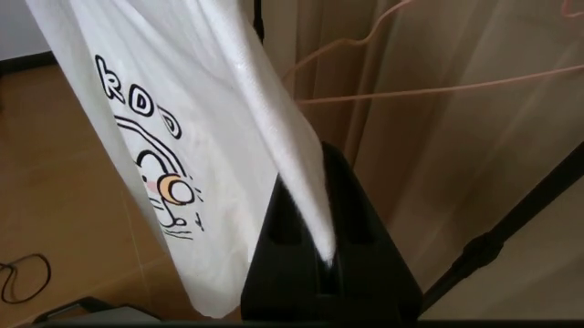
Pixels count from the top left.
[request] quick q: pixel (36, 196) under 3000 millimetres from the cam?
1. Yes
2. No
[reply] 1
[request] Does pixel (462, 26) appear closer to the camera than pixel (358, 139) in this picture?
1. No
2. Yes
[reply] 2
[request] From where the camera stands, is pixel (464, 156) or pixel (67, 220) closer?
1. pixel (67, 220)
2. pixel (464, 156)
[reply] 2
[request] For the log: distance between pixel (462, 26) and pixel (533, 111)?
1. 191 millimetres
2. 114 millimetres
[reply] 1
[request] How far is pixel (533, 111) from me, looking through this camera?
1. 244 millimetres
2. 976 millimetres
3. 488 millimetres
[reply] 3
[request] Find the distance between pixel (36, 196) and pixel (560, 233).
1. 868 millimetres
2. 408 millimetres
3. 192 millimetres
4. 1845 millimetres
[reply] 4
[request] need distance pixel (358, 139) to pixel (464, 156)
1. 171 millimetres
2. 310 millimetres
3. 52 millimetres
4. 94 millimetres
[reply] 2
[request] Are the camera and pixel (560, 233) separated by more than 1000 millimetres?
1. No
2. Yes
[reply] 1
